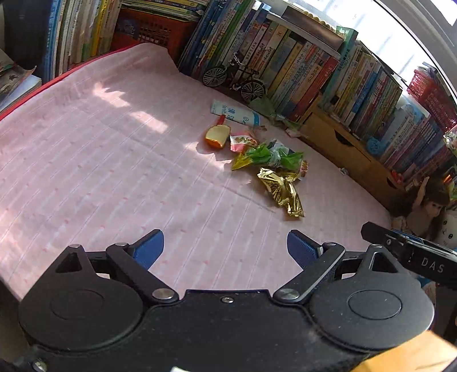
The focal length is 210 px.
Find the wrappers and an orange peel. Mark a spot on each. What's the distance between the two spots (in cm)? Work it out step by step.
Wrappers: at (260, 154), depth ≈ 36.9 cm
Orange peel: at (217, 136), depth ≈ 38.9 cm
Difference across the image ≈ 8.3 cm
Depth difference = 38.9 - 36.9 = 2.0 cm
Straight-line distance = √(difference across the image² + depth difference²) = √(8.3² + 2.0²) = 8.5 cm
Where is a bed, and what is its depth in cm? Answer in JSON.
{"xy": [114, 160], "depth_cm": 28.6}
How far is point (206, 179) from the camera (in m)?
0.336
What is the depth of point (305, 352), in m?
0.036
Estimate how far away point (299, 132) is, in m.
0.541
